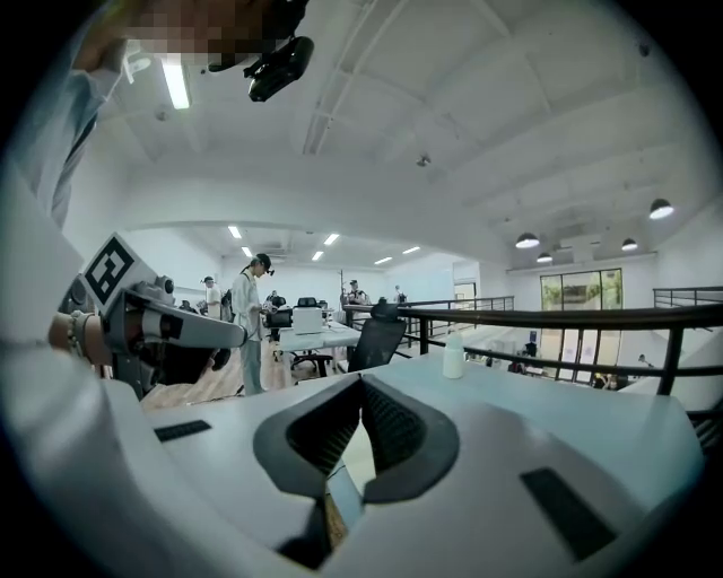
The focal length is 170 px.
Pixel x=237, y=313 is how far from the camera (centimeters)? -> About 139.1 centimeters from the camera.
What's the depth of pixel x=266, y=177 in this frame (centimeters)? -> Close to 197.9 centimeters.
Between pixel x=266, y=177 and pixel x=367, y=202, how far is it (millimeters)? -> approx 1652 millimeters
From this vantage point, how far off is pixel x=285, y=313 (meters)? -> Around 1.938 meters.
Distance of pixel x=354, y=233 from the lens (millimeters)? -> Depth: 2662 millimeters.
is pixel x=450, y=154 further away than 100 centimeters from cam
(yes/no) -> yes
